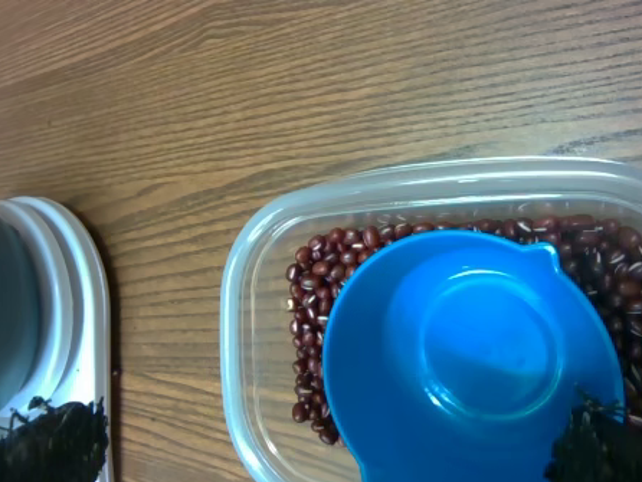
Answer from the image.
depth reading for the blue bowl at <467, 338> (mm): 172
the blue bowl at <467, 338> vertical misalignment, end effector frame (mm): down by 28
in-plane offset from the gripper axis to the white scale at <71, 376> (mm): left by 168, down by 117
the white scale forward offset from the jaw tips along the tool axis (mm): 160
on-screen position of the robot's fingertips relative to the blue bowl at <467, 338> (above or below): below
